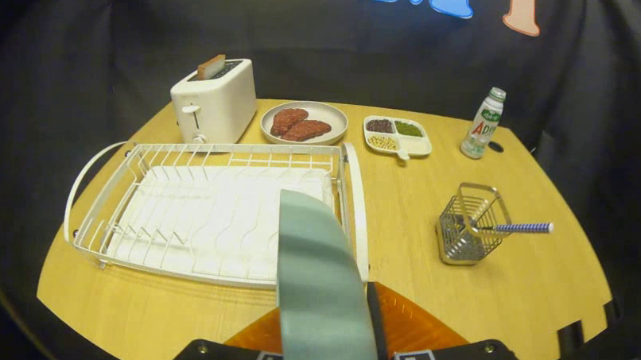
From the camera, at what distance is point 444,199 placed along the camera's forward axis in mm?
448

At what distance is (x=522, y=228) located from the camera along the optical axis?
9.23 inches

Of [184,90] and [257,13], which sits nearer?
[184,90]

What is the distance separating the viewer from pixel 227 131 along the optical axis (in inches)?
20.05

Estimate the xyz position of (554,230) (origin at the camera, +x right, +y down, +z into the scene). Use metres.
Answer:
(0.474, 0.117, 0.363)

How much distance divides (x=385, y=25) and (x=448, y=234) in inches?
25.44

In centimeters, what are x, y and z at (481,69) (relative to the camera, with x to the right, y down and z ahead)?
(50.4, -41.8, 65.0)

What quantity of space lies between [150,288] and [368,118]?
64.9cm

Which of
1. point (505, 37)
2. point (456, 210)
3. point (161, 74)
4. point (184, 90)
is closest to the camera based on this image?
point (456, 210)

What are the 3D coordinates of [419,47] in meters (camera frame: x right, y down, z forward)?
(0.276, -0.452, 0.631)

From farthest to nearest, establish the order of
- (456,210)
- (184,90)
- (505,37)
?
(505,37) > (184,90) > (456,210)

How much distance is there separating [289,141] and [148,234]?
1.133 feet

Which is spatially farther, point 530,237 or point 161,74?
point 161,74

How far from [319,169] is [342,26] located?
485 mm

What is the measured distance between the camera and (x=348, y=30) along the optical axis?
0.614 meters

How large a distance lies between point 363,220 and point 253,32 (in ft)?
2.277

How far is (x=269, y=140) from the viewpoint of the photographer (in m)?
0.582

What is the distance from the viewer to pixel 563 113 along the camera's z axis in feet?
2.054

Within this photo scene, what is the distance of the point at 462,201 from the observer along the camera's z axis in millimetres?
301

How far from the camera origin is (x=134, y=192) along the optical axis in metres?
0.420

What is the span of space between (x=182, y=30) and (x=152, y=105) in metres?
0.333

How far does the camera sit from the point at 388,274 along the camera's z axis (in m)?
0.322

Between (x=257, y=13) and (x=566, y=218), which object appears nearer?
(x=566, y=218)
